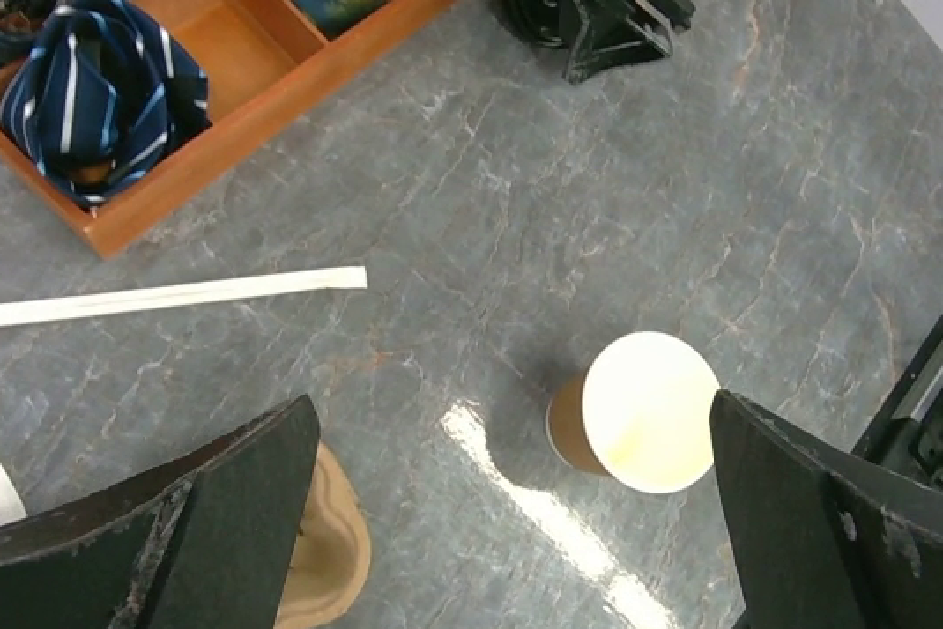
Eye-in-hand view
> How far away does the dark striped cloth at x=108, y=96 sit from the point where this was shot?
Around 34.2 centimeters.
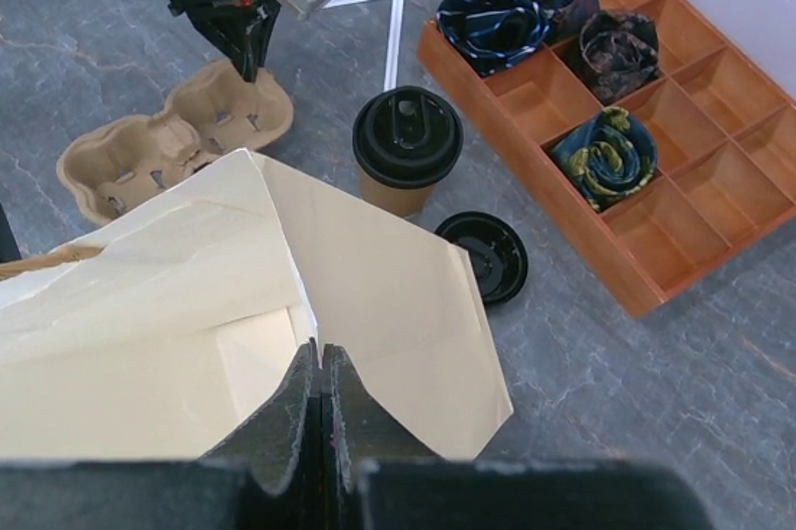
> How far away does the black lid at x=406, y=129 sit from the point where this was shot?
Around 44.4 centimeters.
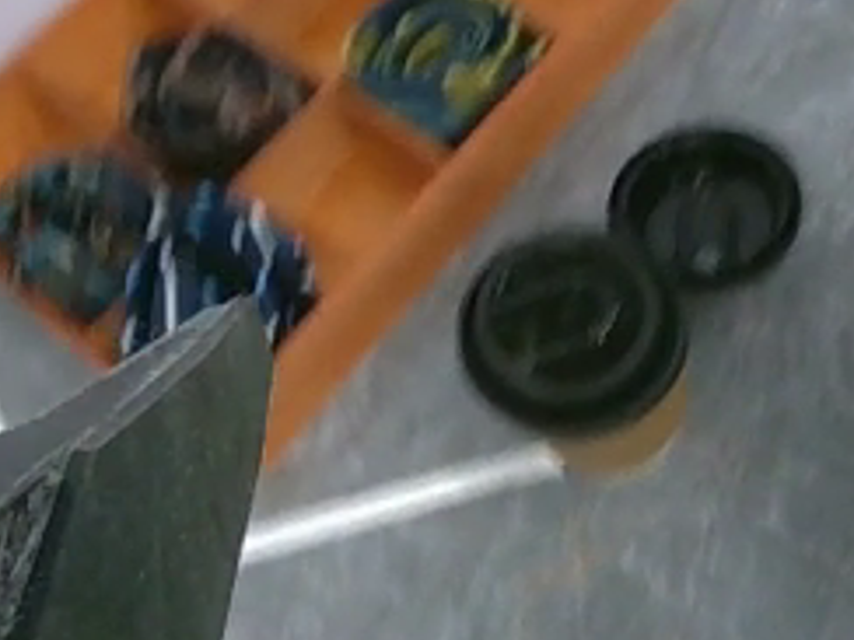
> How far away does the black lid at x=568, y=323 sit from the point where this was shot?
Around 52.0 centimeters.
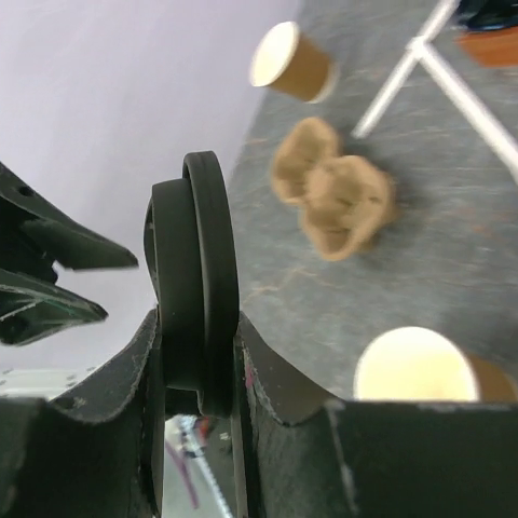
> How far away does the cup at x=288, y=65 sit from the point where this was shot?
Around 54.3 centimeters.
